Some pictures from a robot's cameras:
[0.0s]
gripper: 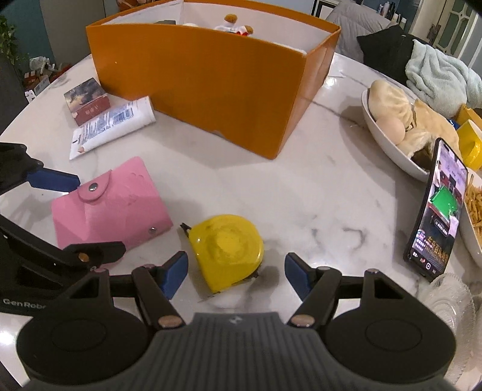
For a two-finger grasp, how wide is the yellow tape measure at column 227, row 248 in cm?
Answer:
approximately 5 cm
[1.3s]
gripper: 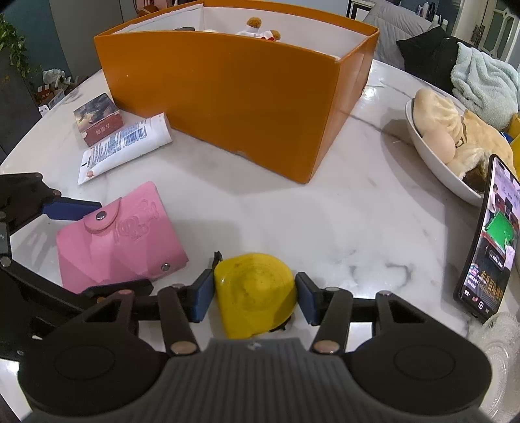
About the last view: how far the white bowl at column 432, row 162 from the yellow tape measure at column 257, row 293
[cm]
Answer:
approximately 21 cm
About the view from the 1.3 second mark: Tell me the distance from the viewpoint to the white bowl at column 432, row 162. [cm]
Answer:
approximately 19 cm
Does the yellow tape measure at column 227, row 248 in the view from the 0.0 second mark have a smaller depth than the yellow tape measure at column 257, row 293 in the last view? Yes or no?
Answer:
no
